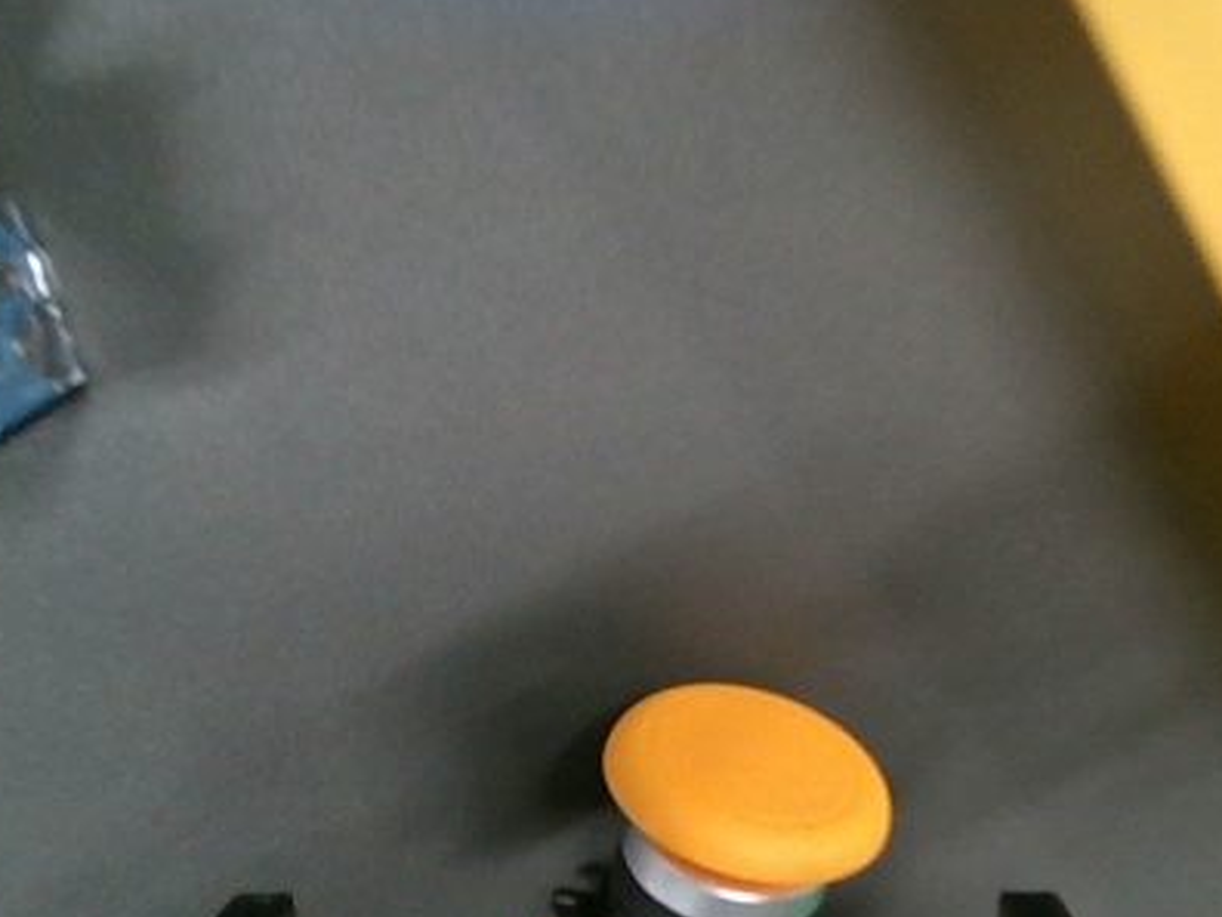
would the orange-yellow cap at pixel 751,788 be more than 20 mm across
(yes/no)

yes

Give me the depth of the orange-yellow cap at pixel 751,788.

approx. 156 mm

